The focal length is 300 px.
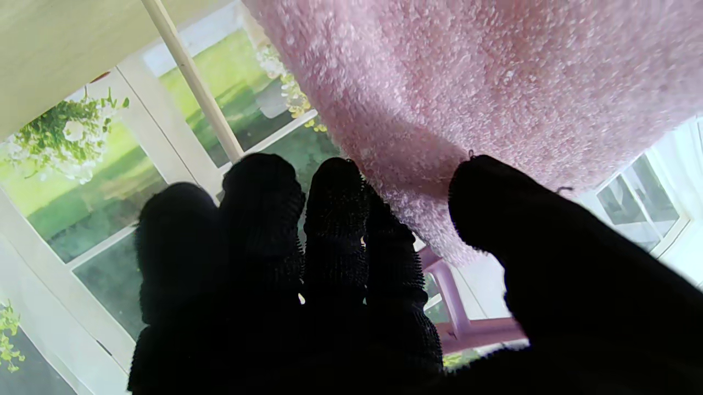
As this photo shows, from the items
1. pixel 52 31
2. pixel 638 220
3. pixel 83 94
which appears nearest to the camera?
pixel 52 31

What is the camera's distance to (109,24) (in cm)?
35.6

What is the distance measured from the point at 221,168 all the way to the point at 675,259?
93.0 cm

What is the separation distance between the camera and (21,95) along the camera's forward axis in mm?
383

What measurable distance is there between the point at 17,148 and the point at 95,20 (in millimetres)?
299

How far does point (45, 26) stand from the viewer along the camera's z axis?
303 millimetres

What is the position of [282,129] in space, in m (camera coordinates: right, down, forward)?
(-0.102, -0.122, 0.526)

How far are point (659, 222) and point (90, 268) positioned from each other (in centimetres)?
110.1

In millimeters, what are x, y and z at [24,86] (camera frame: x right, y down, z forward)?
(-400, -143, 372)

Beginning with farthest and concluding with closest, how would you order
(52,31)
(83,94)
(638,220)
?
(638,220)
(83,94)
(52,31)

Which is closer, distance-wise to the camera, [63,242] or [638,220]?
[63,242]

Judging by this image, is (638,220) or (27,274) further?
(638,220)

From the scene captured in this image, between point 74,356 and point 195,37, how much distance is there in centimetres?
60.5

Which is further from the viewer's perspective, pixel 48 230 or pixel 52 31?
pixel 48 230

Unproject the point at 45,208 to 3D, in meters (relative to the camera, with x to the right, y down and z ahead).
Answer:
(-0.502, 0.016, 0.504)

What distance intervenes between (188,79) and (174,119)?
0.273 meters

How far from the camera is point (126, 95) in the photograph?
50.1cm

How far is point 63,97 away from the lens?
0.453m

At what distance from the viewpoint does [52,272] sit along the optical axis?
1.688 ft

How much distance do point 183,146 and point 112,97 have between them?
13.6 cm

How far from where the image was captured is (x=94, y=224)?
20.49 inches

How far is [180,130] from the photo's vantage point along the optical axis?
51.7 cm

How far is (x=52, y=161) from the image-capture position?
1.621 ft
